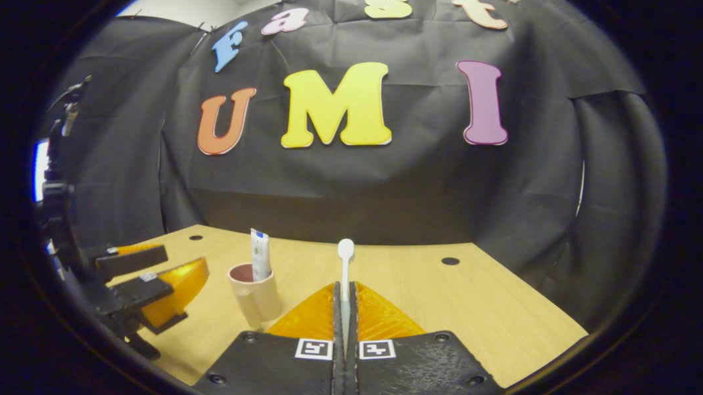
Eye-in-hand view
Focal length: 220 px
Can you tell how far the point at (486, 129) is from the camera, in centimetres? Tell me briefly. Its depth is about 49.1 cm.
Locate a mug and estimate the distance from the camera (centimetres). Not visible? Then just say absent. (256, 295), 24.6 cm
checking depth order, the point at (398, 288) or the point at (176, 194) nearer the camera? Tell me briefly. Should be the point at (398, 288).
